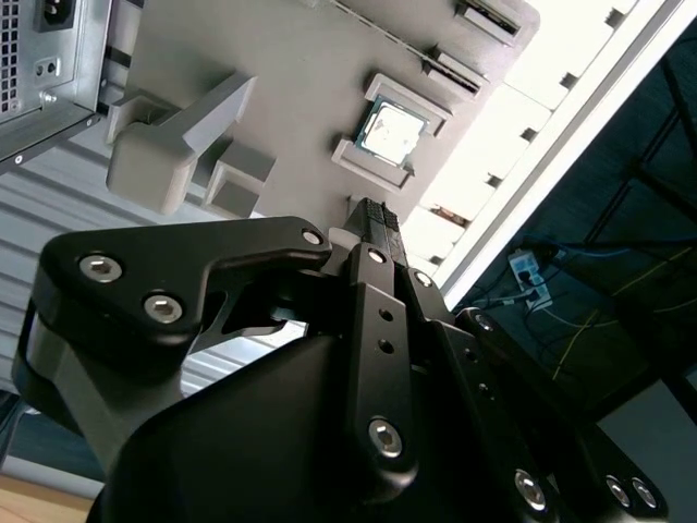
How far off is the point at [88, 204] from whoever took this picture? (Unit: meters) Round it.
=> The point at [88, 204] sits about 0.35 m away.
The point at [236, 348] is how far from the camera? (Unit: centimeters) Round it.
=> That's 43 cm.
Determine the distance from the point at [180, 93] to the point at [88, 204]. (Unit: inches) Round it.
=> approx 5 in
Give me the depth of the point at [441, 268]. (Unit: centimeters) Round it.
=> The point at [441, 268] sits about 37 cm away.
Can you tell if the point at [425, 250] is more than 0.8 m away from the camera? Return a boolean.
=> false
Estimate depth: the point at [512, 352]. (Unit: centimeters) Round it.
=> I'd estimate 11 cm.
